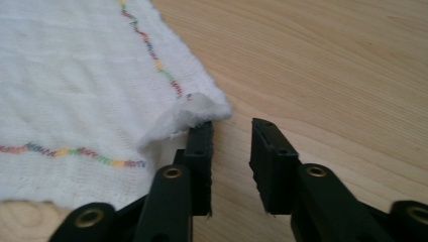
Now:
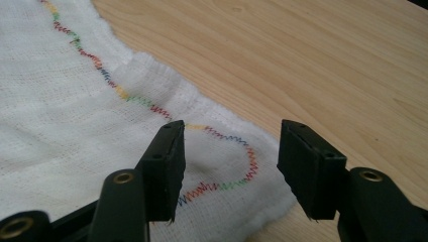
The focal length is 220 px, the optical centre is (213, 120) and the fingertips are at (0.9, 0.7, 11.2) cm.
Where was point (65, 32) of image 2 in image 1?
[128, 17]
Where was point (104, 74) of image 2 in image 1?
[149, 46]
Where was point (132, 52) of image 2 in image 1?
[171, 33]
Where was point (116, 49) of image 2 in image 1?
[161, 30]
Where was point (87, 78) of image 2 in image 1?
[136, 47]
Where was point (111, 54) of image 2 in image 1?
[156, 33]
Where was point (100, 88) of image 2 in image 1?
[144, 56]
